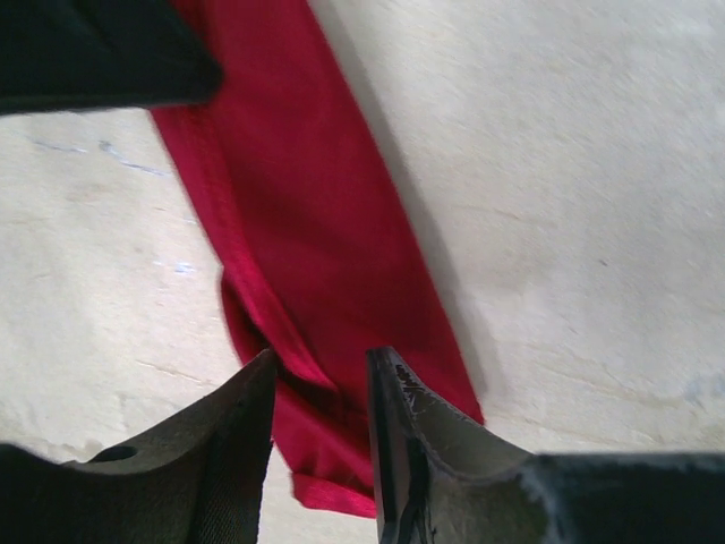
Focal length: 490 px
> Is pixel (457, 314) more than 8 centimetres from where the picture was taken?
yes
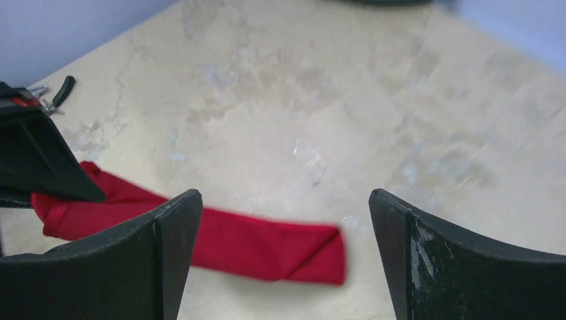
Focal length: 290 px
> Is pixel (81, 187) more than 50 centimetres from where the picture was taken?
no
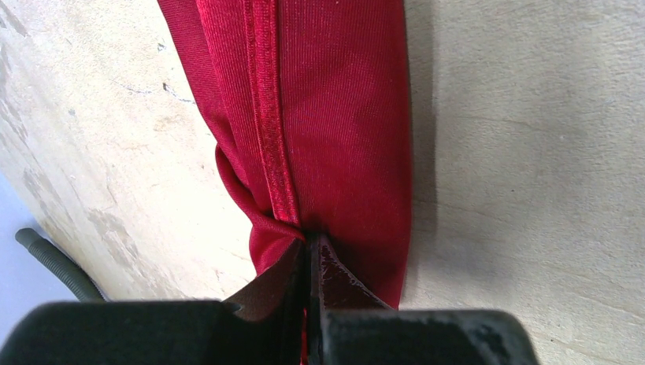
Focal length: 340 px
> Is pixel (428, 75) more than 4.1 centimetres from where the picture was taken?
yes
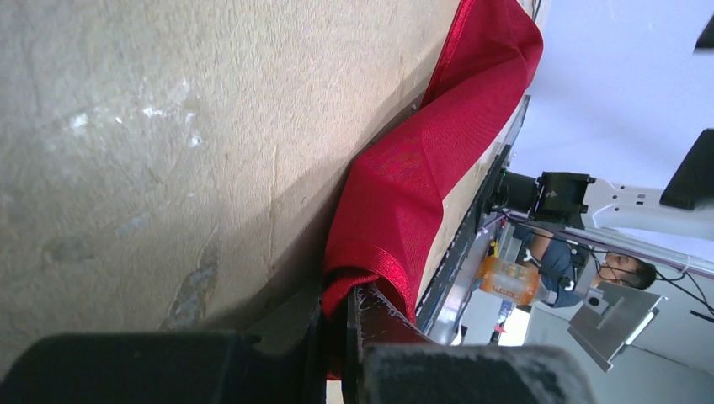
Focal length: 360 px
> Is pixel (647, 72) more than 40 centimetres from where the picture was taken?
yes
